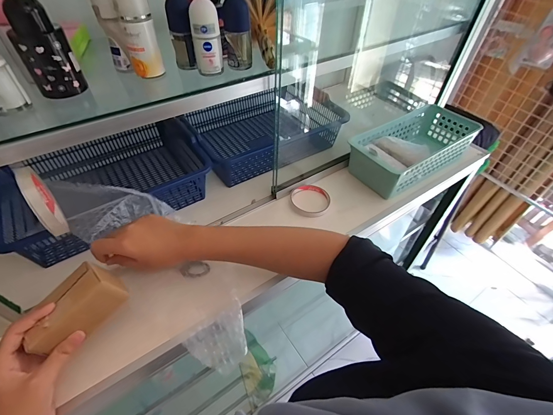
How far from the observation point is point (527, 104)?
1.394 m

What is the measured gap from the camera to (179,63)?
0.421 metres

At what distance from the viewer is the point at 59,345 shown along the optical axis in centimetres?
33.2

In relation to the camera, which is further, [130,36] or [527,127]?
[527,127]

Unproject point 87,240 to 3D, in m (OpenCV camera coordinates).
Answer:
(-0.269, 0.047, 0.411)

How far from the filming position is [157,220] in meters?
0.400

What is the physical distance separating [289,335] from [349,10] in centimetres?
134.6

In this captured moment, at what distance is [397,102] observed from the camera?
2.651 ft

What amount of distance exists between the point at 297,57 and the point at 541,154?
1.321m

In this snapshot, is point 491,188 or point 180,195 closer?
point 180,195

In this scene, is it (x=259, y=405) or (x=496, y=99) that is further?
(x=496, y=99)

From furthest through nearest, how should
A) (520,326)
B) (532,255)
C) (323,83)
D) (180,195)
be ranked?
(532,255)
(520,326)
(323,83)
(180,195)

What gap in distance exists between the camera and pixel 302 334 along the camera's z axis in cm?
140.8

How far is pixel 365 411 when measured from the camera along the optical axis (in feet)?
0.762

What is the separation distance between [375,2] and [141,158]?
1884mm

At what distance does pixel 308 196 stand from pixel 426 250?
1.370 meters

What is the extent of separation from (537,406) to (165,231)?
0.393 m

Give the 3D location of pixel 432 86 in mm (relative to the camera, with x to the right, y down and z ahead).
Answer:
(825, -636, 1521)

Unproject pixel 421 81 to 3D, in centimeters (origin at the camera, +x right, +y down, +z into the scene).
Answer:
(79.1, -69.1, 157.5)

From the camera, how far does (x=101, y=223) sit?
0.426 meters

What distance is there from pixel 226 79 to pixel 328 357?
1.320 meters

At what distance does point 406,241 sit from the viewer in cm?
110.0

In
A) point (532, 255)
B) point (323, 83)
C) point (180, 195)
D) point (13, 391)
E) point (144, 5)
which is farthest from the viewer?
point (532, 255)
